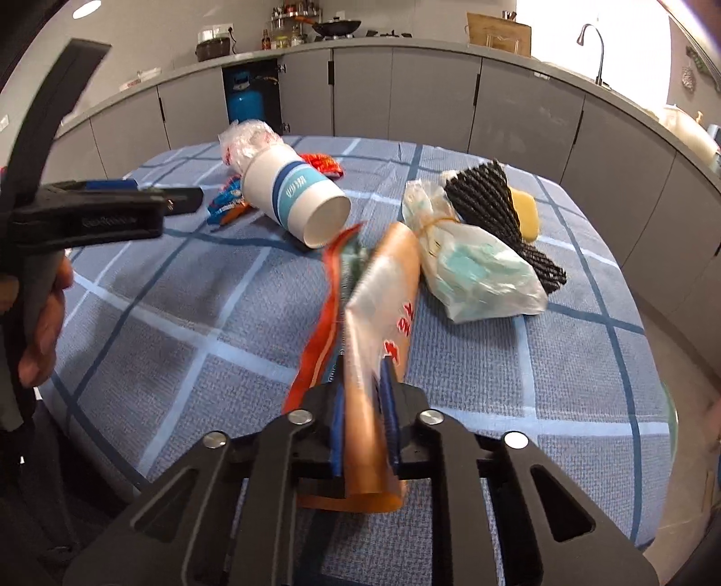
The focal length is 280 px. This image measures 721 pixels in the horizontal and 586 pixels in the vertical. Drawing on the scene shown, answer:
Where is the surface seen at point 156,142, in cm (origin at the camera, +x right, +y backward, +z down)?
(-109.0, -100.6, -82.1)

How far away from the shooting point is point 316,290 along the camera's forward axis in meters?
0.201

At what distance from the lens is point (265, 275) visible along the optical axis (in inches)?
8.24

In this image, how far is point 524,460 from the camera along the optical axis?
5.4 centimetres

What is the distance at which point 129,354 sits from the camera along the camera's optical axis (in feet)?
0.506

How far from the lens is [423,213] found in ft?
0.660

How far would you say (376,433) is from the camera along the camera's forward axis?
0.085 meters

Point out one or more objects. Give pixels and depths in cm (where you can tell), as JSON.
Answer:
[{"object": "orange snack wrapper", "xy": [383, 307], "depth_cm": 13.7}, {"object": "black net", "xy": [496, 208]}, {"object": "tied plastic bag", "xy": [478, 271], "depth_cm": 15.5}, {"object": "blue checked tablecloth", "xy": [180, 289], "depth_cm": 20.1}, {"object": "yellow sponge", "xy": [525, 212], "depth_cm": 22.4}]

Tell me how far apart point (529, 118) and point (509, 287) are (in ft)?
3.568

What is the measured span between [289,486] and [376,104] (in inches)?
59.58

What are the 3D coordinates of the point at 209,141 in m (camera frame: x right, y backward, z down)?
(-0.892, -1.270, -0.907)

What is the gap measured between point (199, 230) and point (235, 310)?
0.140 meters

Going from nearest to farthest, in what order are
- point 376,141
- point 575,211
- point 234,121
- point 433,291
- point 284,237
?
point 433,291
point 284,237
point 575,211
point 376,141
point 234,121

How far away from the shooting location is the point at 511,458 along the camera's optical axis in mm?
56

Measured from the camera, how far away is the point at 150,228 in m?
0.101

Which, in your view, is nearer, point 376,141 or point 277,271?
point 277,271

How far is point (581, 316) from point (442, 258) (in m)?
0.149

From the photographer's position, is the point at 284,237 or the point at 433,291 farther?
the point at 284,237
